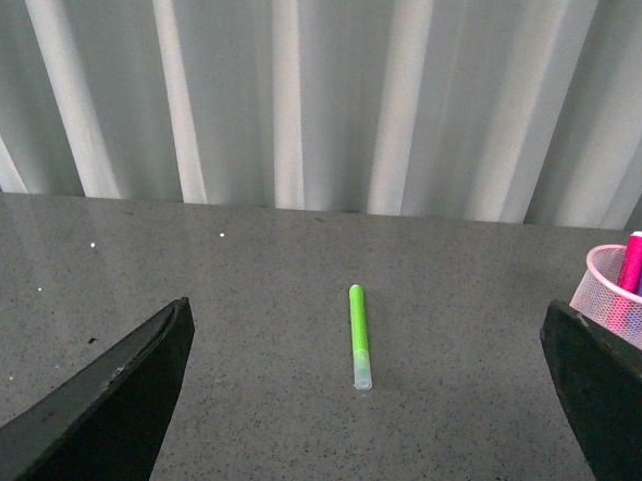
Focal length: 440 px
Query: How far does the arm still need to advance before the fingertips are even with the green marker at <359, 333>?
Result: Something like 253mm.
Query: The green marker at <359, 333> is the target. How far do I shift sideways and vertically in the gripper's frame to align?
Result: It's 28mm right and 248mm down.
